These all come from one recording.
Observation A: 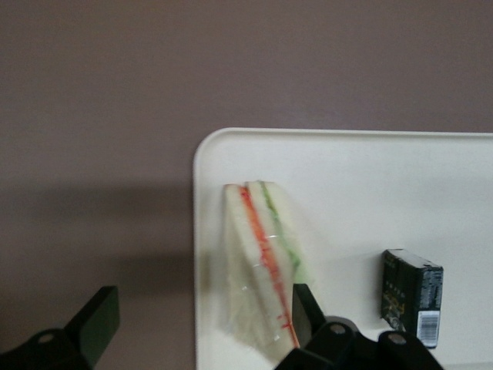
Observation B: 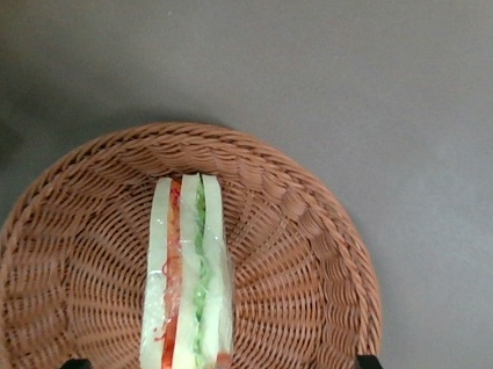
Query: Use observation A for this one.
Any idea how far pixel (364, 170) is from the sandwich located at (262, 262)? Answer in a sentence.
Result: The actual distance between pixel (364, 170) and the sandwich located at (262, 262) is close to 5.6 inches.
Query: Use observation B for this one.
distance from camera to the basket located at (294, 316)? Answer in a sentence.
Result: The camera depth at the basket located at (294, 316) is 14.1 inches.
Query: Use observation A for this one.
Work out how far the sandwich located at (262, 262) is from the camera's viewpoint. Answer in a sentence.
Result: The distance between the lens and the sandwich located at (262, 262) is 9.1 inches.
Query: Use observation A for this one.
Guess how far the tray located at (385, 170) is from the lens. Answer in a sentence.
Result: The tray located at (385, 170) appears at a camera distance of 11.6 inches.
